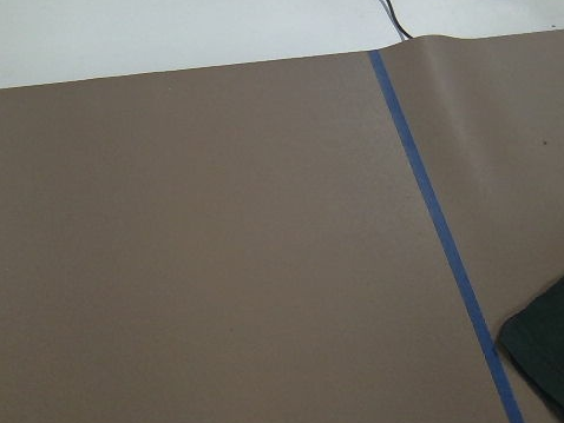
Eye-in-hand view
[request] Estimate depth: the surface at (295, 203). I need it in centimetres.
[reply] 40.5
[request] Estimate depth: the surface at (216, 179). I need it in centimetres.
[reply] 40.5
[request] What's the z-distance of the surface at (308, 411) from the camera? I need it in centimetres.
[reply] 34.5
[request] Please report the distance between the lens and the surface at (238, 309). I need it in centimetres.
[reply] 36.6
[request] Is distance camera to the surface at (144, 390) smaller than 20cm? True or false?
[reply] False.
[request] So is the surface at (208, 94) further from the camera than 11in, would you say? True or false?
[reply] True.
